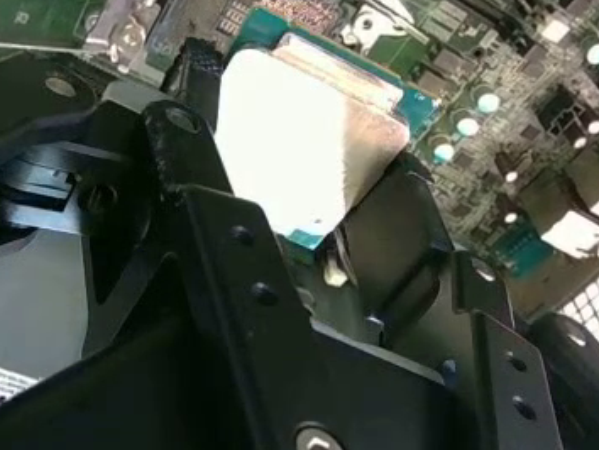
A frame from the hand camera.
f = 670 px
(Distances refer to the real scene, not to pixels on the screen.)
Prompt: What's the distance between pixel x=207, y=82 and pixel x=408, y=70?
Response: 14.1 cm

Prompt: Find the depth of pixel x=379, y=100.
Response: 14.0 cm

Prompt: Length of the straight line joining pixel x=398, y=278 and pixel x=88, y=85?
Response: 6.8 cm

Prompt: How far from the camera would you say pixel x=88, y=85 is?
Response: 10.3 cm

Prompt: Is pixel x=368, y=371 nearer the camera than pixel x=398, y=278 is?
Response: Yes

Prompt: Distance of pixel x=207, y=82 from the lens?
Response: 12.7 cm

Prompt: What's the camera depth reading for pixel x=408, y=70?
Response: 25.2 cm

